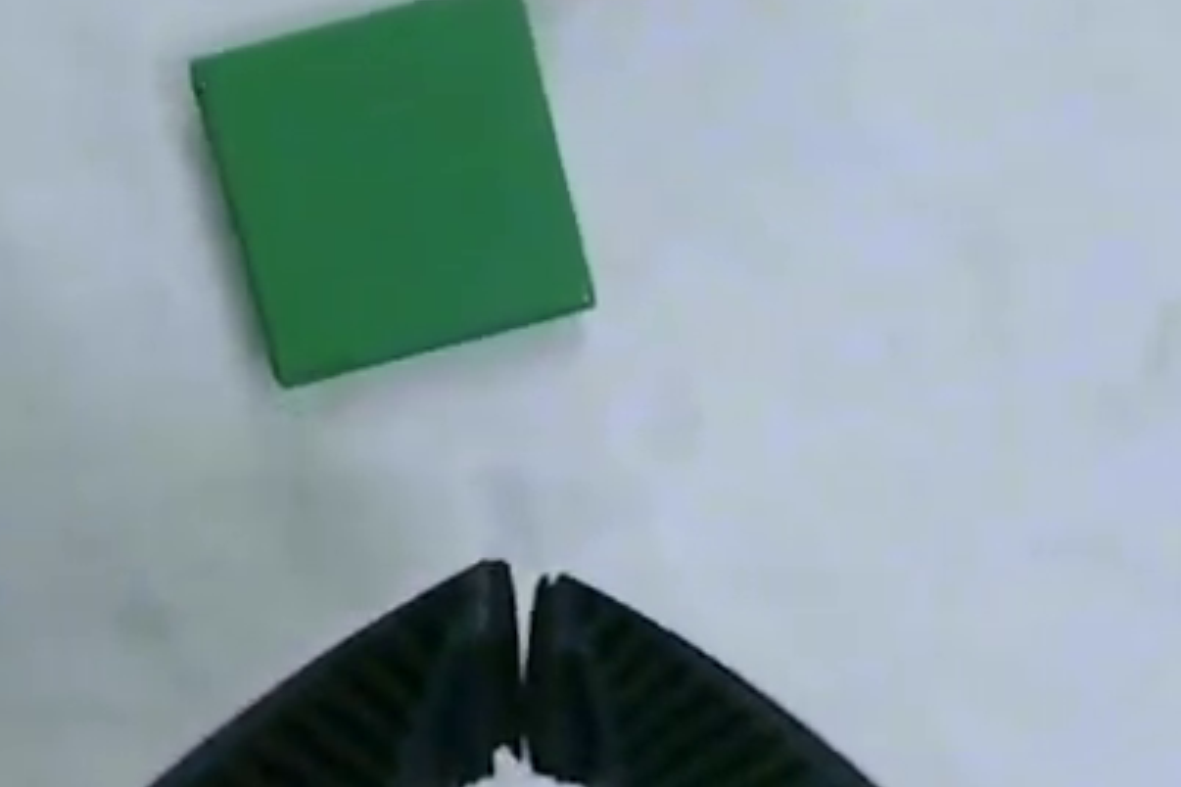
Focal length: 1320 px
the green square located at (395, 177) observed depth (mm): 139
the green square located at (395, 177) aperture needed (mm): 35
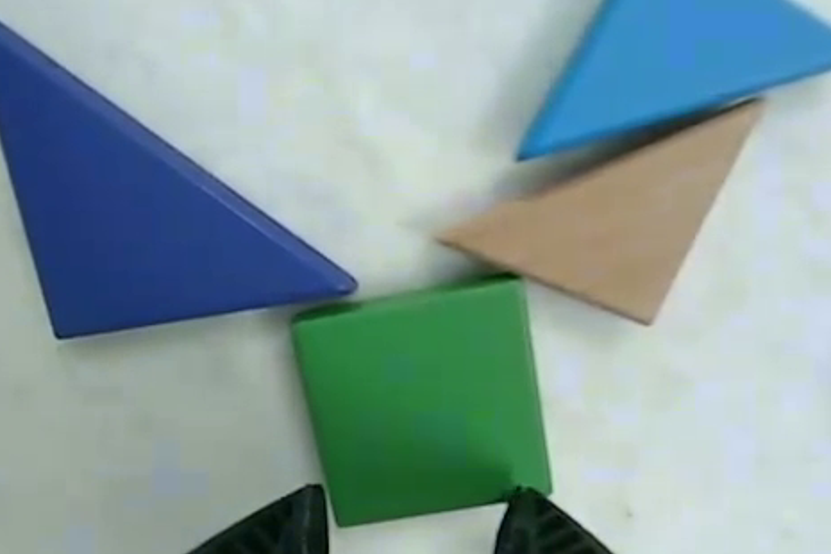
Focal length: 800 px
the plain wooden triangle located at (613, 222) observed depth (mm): 113
